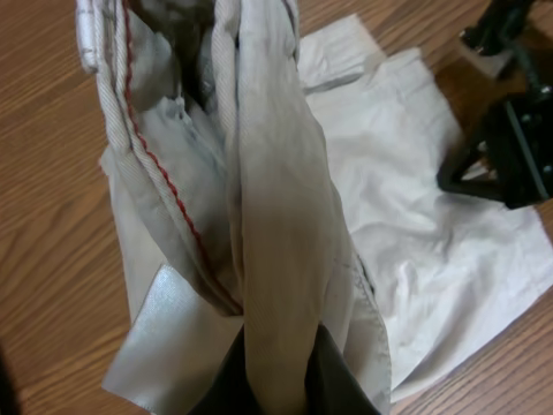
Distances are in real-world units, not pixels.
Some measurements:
How far would I have to move to get from pixel (9, 236) to pixel (372, 175) in a straight line?
Answer: About 32.3 cm.
Pixel (9, 236): more than 51 cm from the lens or not? Reply YES or NO.
Answer: NO.
Report the depth value at pixel (494, 239).
Answer: About 31.5 cm.
what depth is pixel (331, 382) at
Answer: About 6.4 cm.
Say the depth of pixel (67, 143).
Answer: About 33.2 cm.
How far are pixel (494, 239) and pixel (67, 143) from each other?
Answer: About 38.1 cm.
How far from the camera would you say pixel (372, 175) is?
Answer: About 31.6 cm.
how far away is pixel (74, 163) from pixel (331, 382)
Answer: About 33.5 cm.
